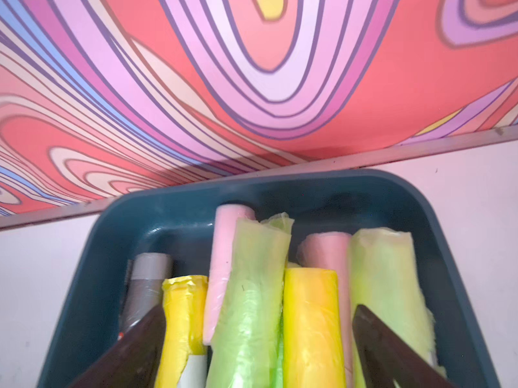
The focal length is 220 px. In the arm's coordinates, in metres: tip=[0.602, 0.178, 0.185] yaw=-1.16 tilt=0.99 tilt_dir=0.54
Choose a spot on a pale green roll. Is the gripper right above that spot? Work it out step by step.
Pale green roll: at (246, 337)
Going straight down, the gripper lands at: (279, 320)
Offset right in the picture: about -0.025 m
Offset up in the picture: about -0.010 m
Picture right, in the arm's axes = (cos(yaw), sin(yaw)) = (cos(-1.16), sin(-1.16)) = (0.399, -0.917)
Picture up, in the arm's axes = (-sin(yaw), cos(yaw)) = (0.917, 0.399)
Move = offset right * picture right + offset up * picture up = -0.025 * (0.399, -0.917) + (-0.010) * (0.917, 0.399) = (-0.019, 0.019) m
Target = tip + move = (0.602, 0.178) + (-0.019, 0.019) = (0.583, 0.197) m
Length of the move = sqrt((-0.019)^2 + 0.019^2) = 0.027 m
Lined up (within 0.02 m)? 0.027 >= 0.02, so no
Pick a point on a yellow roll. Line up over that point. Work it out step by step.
Yellow roll: at (312, 342)
Going straight down, the gripper lands at: (279, 320)
Offset right in the picture: about 0.024 m
Offset up in the picture: about -0.013 m
Picture right, in the arm's axes = (cos(yaw), sin(yaw)) = (cos(-1.16), sin(-1.16)) = (0.399, -0.917)
Picture up, in the arm's axes = (-sin(yaw), cos(yaw)) = (0.917, 0.399)
Move = offset right * picture right + offset up * picture up = 0.024 * (0.399, -0.917) + (-0.013) * (0.917, 0.399) = (-0.002, -0.027) m
Target = tip + move = (0.602, 0.178) + (-0.002, -0.027) = (0.600, 0.151) m
Length of the move = sqrt((-0.002)^2 + (-0.027)^2) = 0.027 m
Lined up to begin with (within 0.02 m)? 0.027 >= 0.02, so no
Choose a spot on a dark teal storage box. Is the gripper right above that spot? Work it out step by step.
Dark teal storage box: at (159, 220)
Going straight down, the gripper lands at: (279, 320)
Offset right in the picture: about -0.166 m
Offset up in the picture: about 0.113 m
Picture right, in the arm's axes = (cos(yaw), sin(yaw)) = (cos(-1.16), sin(-1.16)) = (0.399, -0.917)
Picture up, in the arm's axes = (-sin(yaw), cos(yaw)) = (0.917, 0.399)
Move = offset right * picture right + offset up * picture up = -0.166 * (0.399, -0.917) + 0.113 * (0.917, 0.399) = (0.037, 0.197) m
Target = tip + move = (0.602, 0.178) + (0.037, 0.197) = (0.639, 0.375) m
Length of the move = sqrt(0.037^2 + 0.197^2) = 0.200 m
Lined up (within 0.02 m)? 0.200 >= 0.02, so no
